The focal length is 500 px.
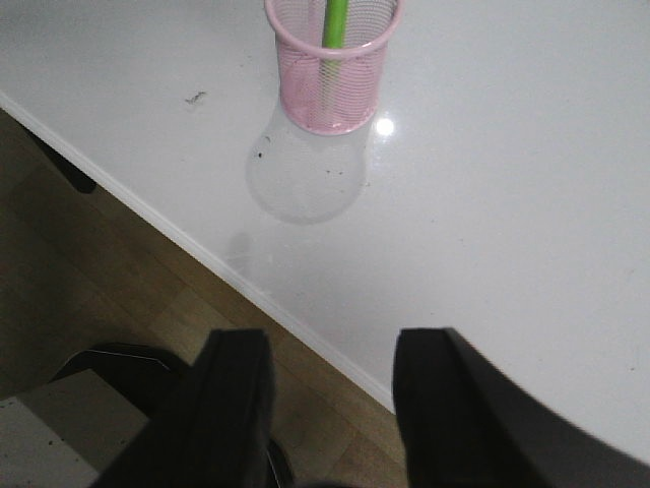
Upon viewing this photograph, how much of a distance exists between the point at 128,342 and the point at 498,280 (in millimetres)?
984

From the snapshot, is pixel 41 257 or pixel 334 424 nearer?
pixel 334 424

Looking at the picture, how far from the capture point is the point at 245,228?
1.223 feet

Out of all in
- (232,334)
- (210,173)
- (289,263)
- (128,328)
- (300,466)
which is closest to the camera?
(232,334)

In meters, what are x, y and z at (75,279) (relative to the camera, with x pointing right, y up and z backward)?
(-0.580, -0.110, -1.186)

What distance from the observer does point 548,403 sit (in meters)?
0.334

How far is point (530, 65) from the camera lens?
42.6 cm

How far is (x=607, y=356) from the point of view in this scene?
34.5cm

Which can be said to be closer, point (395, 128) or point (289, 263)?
point (289, 263)

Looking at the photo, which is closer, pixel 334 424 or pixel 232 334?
pixel 232 334

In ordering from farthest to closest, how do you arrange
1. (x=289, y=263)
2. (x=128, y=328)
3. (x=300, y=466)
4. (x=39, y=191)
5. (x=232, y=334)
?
(x=39, y=191) > (x=128, y=328) > (x=300, y=466) > (x=289, y=263) > (x=232, y=334)

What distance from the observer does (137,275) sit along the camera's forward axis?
3.908ft

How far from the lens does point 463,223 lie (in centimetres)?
37.7

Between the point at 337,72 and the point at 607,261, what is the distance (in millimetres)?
238

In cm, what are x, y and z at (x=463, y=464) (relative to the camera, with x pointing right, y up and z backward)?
(2.1, -3.5, -7.6)

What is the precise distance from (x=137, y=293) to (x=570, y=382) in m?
1.030

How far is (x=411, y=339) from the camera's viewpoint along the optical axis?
0.345ft

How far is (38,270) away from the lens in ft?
3.910

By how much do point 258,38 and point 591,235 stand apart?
0.311m

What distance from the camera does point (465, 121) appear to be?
1.335ft

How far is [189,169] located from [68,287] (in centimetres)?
94.9

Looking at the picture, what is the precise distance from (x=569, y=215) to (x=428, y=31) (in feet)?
0.641

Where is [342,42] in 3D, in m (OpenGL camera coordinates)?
(0.015, 0.136, -0.359)
